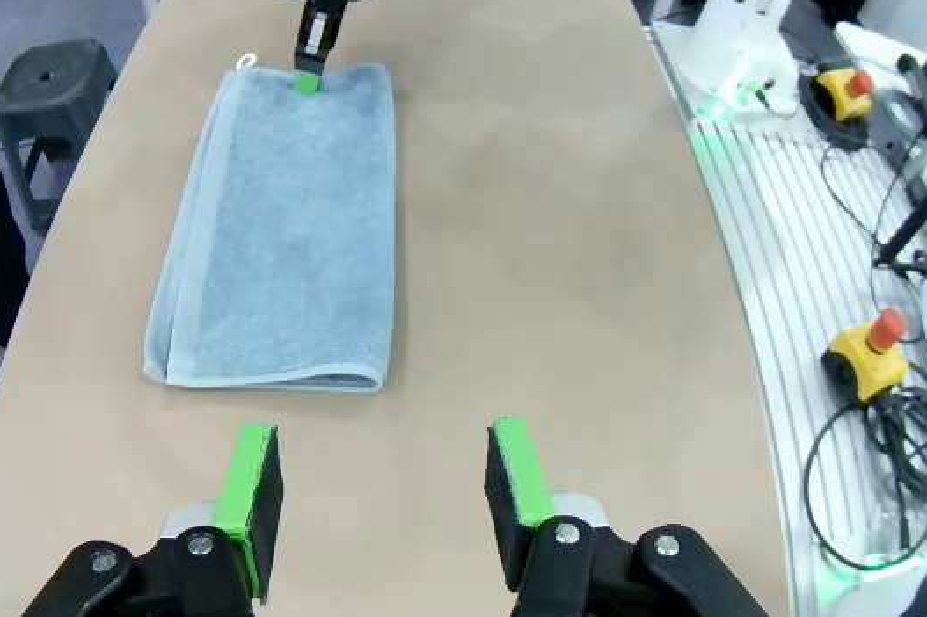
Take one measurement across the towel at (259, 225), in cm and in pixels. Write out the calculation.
Physical size ≈ 17.9 cm
Edge pixels: (175, 224), (392, 229)
Size in pixels = √((392 − 175)² + (229 − 224)²) = 217 px
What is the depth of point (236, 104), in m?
0.59
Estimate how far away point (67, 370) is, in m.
0.44
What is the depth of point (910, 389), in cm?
56.9
